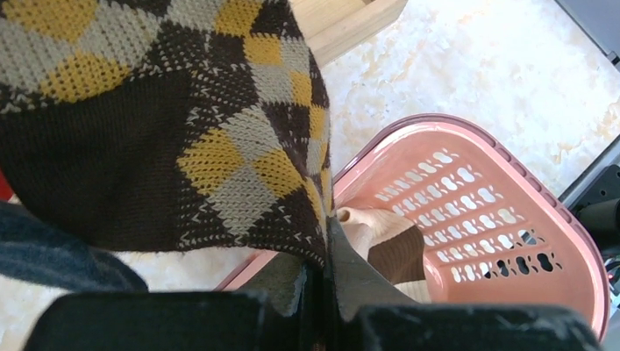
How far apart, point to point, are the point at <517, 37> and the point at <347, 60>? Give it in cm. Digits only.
25.6
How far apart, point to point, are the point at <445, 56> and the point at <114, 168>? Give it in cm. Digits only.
47.9
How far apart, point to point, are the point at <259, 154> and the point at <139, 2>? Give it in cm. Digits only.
4.6
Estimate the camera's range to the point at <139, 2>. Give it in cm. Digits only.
9.1
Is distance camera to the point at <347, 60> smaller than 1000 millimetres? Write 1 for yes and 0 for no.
1
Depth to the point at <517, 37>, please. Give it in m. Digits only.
0.518
